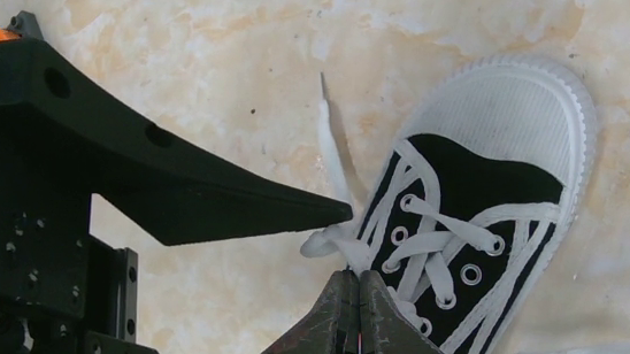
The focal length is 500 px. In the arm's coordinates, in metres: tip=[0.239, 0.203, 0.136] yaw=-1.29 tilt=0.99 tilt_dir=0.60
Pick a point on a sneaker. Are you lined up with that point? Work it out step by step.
Sneaker: pixel (461, 229)
Spot straight below the gripper: (424, 269)
Gap right in the picture: about 0.014 m
Gap up in the picture: about 0.017 m
Picture right, in the arm's axes = (cos(yaw), sin(yaw)) = (cos(-1.29), sin(-1.29)) = (0.277, -0.961)
Picture up, in the arm's axes = (-sin(yaw), cos(yaw)) = (0.961, 0.277)
Move = gap right * picture right + gap up * picture up = 0.014 * (0.277, -0.961) + 0.017 * (0.961, 0.277) = (0.020, -0.009) m
Goal = tip + move = (0.239, 0.203) + (0.020, -0.009) = (0.259, 0.194) m
Distance to move = sqrt(0.020^2 + (-0.009)^2) = 0.022 m
Lined up (within 0.02 m)? 0.022 >= 0.02, so no
